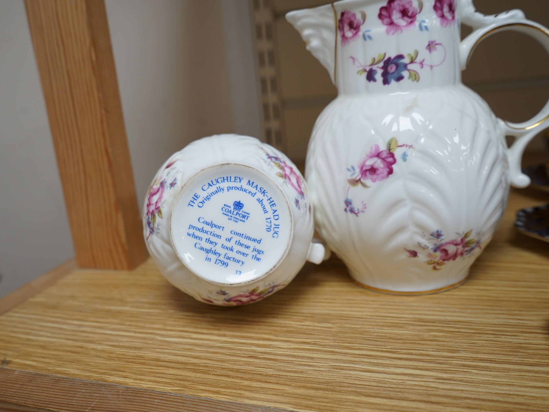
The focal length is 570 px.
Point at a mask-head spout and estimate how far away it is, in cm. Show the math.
Pixel: (317, 33)
Edge pixels: (307, 9), (334, 82)
Span in the image = √((334 − 307)² + (82 − 9)²) = 78 px
Physical span ≈ 4.6 cm
Depth = focal length × physical span / span in the image = 570 × 4.6 / 78 = 33.6 cm
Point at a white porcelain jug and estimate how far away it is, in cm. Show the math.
Pixel: (230, 220)
Edge pixels: (154, 179), (320, 262)
Span in the image = √((320 − 154)² + (262 − 179)²) = 186 px
Physical span ≈ 9.8 cm
Depth = focal length × physical span / span in the image = 570 × 9.8 / 186 = 30.0 cm
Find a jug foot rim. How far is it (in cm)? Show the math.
Pixel: (410, 293)
Edge pixels: (353, 282), (466, 280)
Span in the image = √((466 − 353)² + (282 − 280)²) = 113 px
Physical span ≈ 6.7 cm
Depth = focal length × physical span / span in the image = 570 × 6.7 / 113 = 33.8 cm
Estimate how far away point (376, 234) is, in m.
0.312
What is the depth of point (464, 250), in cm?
31.6
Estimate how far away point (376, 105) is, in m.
0.311
